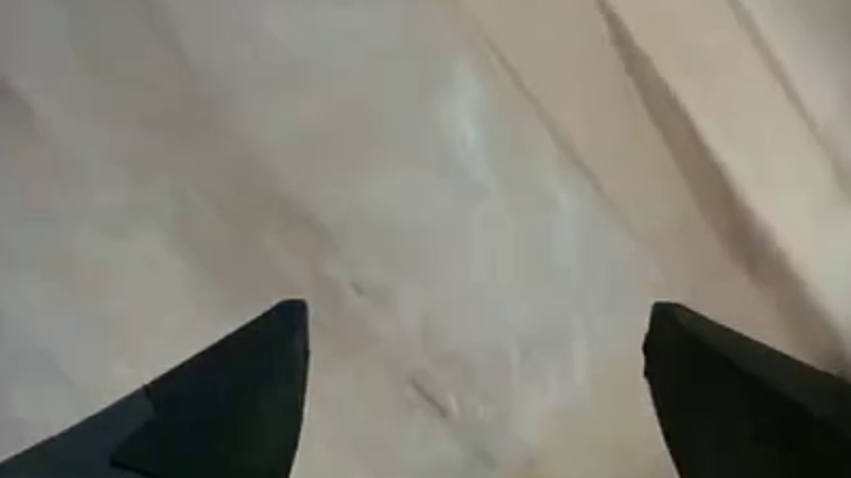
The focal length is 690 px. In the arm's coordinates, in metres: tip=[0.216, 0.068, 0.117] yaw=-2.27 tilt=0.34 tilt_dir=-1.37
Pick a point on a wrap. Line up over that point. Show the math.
Wrap: at (73, 158)
Going straight down, the gripper lands at: (381, 239)
Error right in the image ≈ -0.098 m
Error up in the image ≈ 0.028 m
Image right, in the arm's axes = (cos(yaw), sin(yaw)) = (cos(-2.27), sin(-2.27)) = (-0.644, -0.765)
Image up, in the arm's axes = (-sin(yaw), cos(yaw)) = (0.765, -0.644)
Move = error right × image right + error up × image up = -0.098 × (-0.644, -0.765) + 0.028 × (0.765, -0.644) = (0.085, 0.057) m
Goal = tip + move = (0.216, 0.068) + (0.085, 0.057) = (0.301, 0.125) m
Length of the move = √(0.085² + 0.057²) = 0.102 m
Already lined up (within 0.02 m)? 0.102 ≥ 0.02, so no
